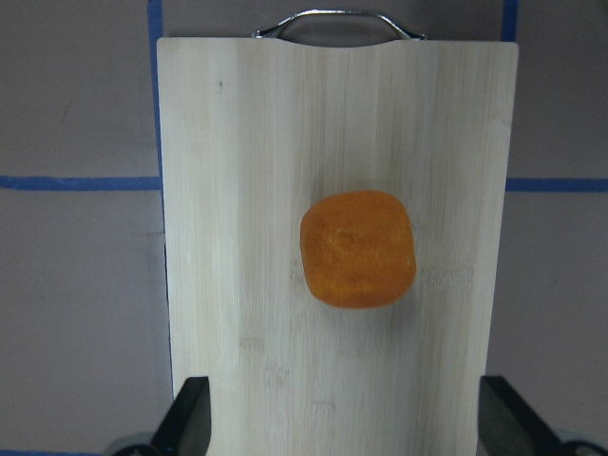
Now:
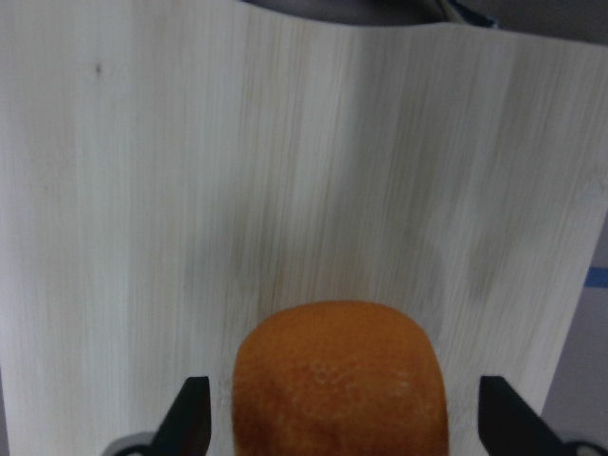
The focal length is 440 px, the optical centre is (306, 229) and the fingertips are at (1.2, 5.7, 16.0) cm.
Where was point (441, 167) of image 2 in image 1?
[405, 119]
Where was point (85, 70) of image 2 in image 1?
[214, 86]
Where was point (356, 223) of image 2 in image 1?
[361, 155]
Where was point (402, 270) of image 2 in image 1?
[391, 181]
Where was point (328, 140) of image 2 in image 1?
[341, 110]
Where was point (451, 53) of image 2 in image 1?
[402, 55]
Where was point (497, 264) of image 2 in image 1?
[448, 174]
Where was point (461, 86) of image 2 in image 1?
[410, 73]
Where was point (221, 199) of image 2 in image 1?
[286, 147]
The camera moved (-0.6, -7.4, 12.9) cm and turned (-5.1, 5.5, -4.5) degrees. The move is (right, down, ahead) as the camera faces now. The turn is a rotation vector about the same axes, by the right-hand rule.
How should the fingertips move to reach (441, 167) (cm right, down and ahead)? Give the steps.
Match in image 1: (405, 119)
Lens distortion: small
Without the rotation = (405, 119) rotated by (5.1, -5.5, 4.5) degrees = (373, 85)
Parallax in y = 85 - 167 = -82 px
Pixels from centre = 85 - 229 = -144 px
Depth = (focal length · move down - pixels from centre · move ahead) / parallax = (440 · (-7.4) - (-144) · 12.9) / (-82) = (-3256 - (-1857.6)) / (-82) = -1398.4 / (-82) = 17.1 cm
Right of the camera = (x - centre x) · depth / focal length = (441 - 306) · 17.1 / 440 = 5.2 cm
Down from the camera = (y - centre y) · depth / focal length = (167 - 229) · 17.1 / 440 = -2.4 cm
From the fingertips = (right, down, depth) - fingertips = (5.2, -2.4, 17.1) - (1.2, 5.7, 16.0) = (4.0, -8.1, 1.1) cm
Between the fingers? no
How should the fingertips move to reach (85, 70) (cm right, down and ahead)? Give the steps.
Match in image 1: (214, 86)
Lens distortion: small
Without the rotation = (214, 86) rotated by (5.1, -5.5, 4.5) degrees = (179, 28)
Parallax in x = 179 - 85 = 94 px
Pixels from centre = 179 - 306 = -127 px
Depth = (focal length · move right - pixels from centre · move ahead) / parallax = (440 · (-0.6) - (-127) · 12.9) / 94 = (-264 - (-1638.3)) / 94 = 1374.3 / 94 = 14.6 cm
Right of the camera = (x - centre x) · depth / focal length = (85 - 306) · 14.6 / 440 = -7.3 cm
Down from the camera = (y - centre y) · depth / focal length = (70 - 229) · 14.6 / 440 = -5.3 cm
From the fingertips = (right, down, depth) - fingertips = (-7.3, -5.3, 14.6) - (1.2, 5.7, 16.0) = (-8.5, -11.0, -1.4) cm
Between the fingers? no
